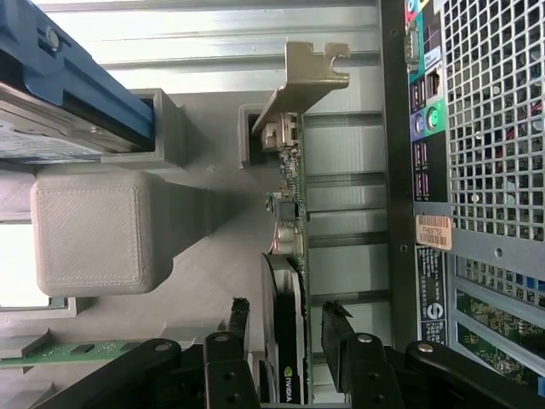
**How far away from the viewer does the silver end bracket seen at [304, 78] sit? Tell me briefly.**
It's roughly 96 mm from the lens.

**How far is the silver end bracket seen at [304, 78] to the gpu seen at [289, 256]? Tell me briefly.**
Close to 81 mm.

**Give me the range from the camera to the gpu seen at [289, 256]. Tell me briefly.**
That's 151 mm.

